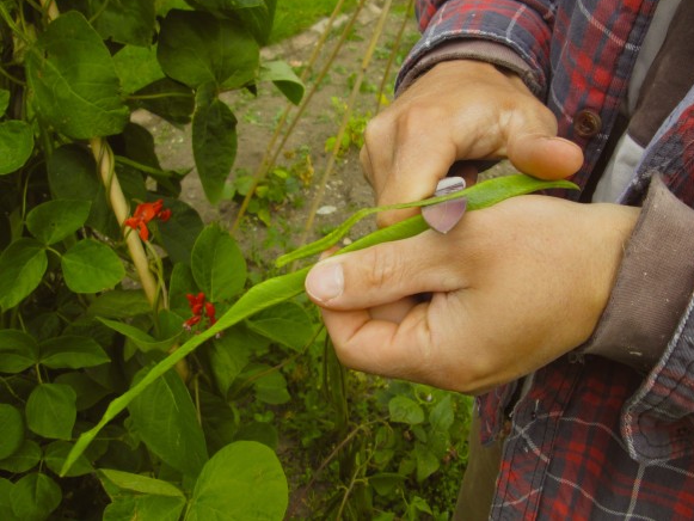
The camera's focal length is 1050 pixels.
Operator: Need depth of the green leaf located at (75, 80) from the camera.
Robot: 60.0 cm.
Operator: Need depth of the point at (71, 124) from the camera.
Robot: 60.7 cm.
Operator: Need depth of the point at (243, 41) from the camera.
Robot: 68.0 cm.
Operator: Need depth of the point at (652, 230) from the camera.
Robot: 54.4 cm.
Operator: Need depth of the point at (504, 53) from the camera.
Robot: 70.2 cm.
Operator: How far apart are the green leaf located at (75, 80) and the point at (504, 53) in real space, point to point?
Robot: 27.8 cm.
